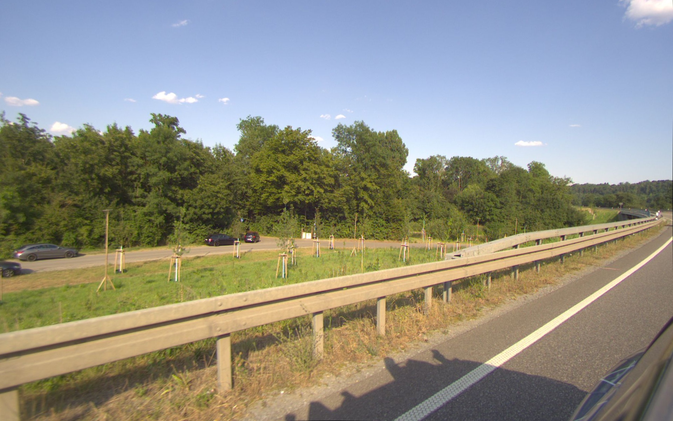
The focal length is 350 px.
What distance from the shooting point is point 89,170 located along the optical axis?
37374 millimetres

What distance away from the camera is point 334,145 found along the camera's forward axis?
2493 inches

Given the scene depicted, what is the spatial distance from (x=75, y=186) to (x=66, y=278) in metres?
19.2

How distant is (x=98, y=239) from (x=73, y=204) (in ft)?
14.2

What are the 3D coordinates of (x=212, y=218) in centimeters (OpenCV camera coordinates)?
(-1583, 155, 4616)

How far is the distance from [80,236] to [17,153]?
1573 centimetres

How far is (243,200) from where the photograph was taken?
2375 inches

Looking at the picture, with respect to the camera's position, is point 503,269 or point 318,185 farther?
point 318,185

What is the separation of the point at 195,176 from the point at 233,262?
22635mm

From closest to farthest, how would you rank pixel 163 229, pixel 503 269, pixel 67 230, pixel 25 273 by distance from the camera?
1. pixel 503 269
2. pixel 25 273
3. pixel 67 230
4. pixel 163 229

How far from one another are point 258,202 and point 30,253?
110ft

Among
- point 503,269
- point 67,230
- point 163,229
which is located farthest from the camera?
point 163,229

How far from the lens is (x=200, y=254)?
3779 cm

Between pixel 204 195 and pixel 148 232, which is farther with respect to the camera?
pixel 204 195

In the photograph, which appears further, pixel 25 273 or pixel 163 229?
pixel 163 229

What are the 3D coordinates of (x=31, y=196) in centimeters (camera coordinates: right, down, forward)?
(-2983, -96, 3452)

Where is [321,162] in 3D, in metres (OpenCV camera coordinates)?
(-1.63, -6.81, 56.31)

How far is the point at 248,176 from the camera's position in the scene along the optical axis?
57.7m

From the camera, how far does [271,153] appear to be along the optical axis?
5185cm

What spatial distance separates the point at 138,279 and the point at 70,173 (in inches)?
847

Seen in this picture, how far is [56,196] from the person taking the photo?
35406 millimetres

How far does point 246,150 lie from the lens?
6023cm

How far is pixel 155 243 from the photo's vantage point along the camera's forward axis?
41.5 meters
